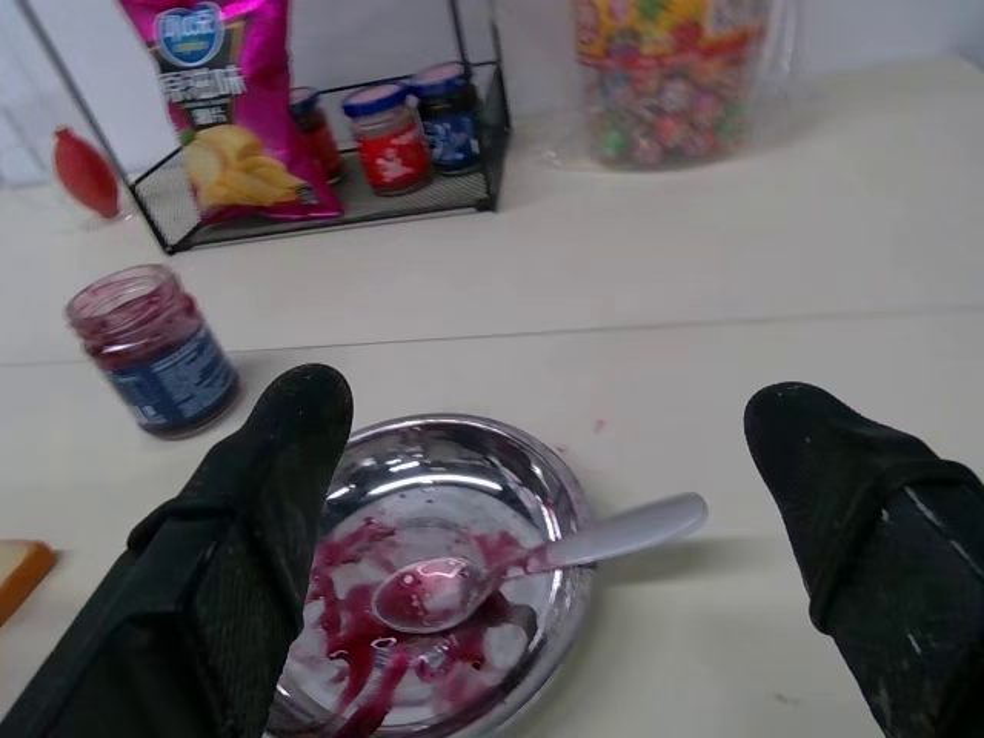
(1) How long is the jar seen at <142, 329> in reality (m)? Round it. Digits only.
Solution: 0.09
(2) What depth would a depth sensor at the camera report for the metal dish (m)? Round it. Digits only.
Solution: 0.25
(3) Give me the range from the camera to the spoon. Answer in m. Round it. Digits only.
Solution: 0.22
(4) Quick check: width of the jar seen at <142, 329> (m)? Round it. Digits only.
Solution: 0.05
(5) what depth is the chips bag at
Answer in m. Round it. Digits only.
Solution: 0.45
